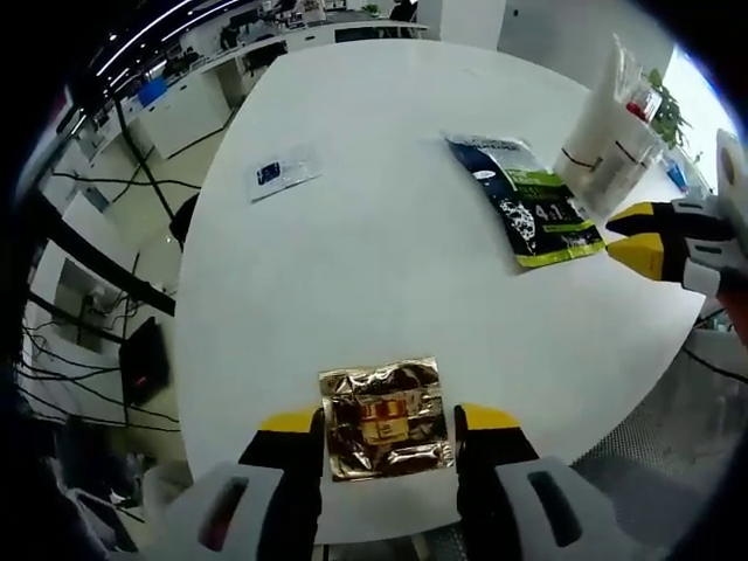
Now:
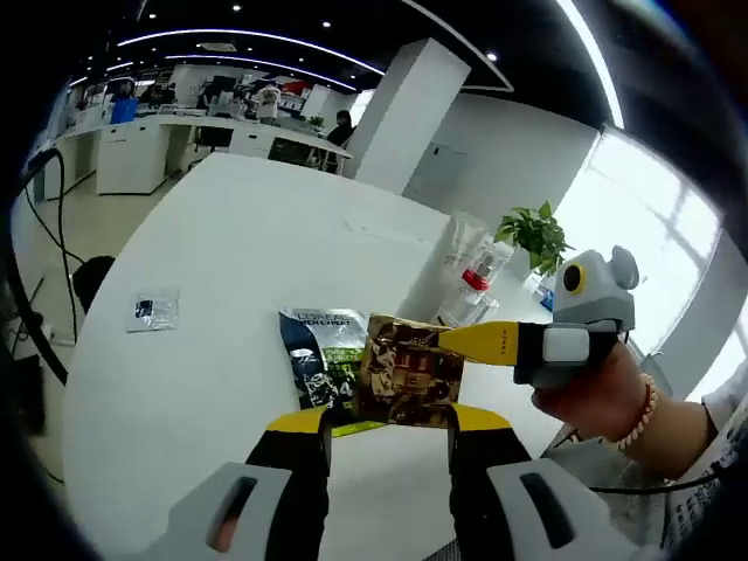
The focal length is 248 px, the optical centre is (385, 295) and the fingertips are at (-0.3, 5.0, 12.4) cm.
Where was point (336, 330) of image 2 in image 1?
[509, 154]
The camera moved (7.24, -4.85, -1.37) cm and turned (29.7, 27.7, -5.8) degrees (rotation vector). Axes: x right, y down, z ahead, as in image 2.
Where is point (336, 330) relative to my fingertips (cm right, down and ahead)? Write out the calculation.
Match in image 1: (509, 154)
Lens distortion: too large to triangulate
Depth by eye ~ 28.3 cm
Right of the camera = (x - centre x) * depth / focal length = (336 - 385) * 28.3 / 248 = -5.6 cm
Down from the camera = (y - centre y) * depth / focal length = (330 - 295) * 28.3 / 248 = 4.0 cm
From the fingertips = (right, down, depth) - fingertips = (-5.6, 4.0, 28.3) - (-0.3, 5.0, 12.4) = (-5.3, -1.0, 15.9) cm
Between the fingers? no
